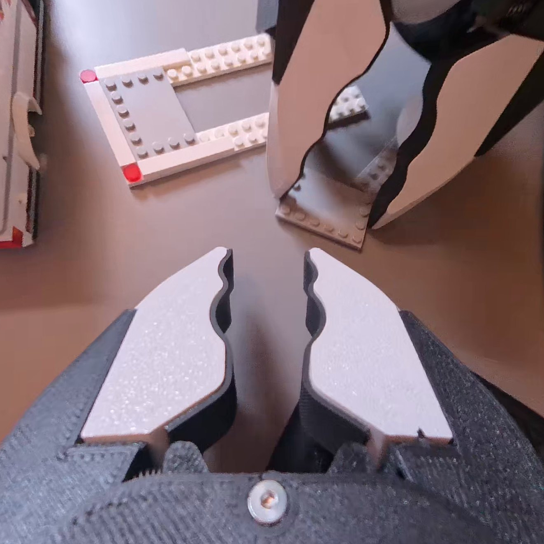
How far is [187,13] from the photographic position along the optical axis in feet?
0.635

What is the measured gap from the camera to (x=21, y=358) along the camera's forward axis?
134 mm

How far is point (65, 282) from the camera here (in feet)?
0.475

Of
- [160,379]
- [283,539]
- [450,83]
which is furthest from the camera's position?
[450,83]

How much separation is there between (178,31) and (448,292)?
0.694ft

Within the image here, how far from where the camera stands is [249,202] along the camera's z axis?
0.173 m

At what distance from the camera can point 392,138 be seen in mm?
201

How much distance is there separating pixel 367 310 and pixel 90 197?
137mm

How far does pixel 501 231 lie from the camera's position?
201mm

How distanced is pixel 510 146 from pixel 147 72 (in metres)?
0.228

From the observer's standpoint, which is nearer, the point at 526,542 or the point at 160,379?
the point at 526,542

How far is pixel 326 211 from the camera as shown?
0.178 meters

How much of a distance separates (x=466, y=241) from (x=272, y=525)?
194mm

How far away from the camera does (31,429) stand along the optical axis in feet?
0.206

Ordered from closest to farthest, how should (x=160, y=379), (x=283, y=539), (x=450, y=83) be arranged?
1. (x=283, y=539)
2. (x=160, y=379)
3. (x=450, y=83)

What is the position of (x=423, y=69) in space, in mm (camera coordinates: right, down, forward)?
(101, -134, 220)

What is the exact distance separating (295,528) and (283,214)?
0.141 meters

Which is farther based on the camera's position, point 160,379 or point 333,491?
point 160,379

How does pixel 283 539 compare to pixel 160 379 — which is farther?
pixel 160 379

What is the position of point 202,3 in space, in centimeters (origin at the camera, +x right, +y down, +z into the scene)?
(-4.1, -16.0, 19.8)

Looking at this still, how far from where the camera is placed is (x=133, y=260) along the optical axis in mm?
154

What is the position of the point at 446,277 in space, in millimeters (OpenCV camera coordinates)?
(98, 3, 185)

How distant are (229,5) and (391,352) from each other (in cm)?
22.4
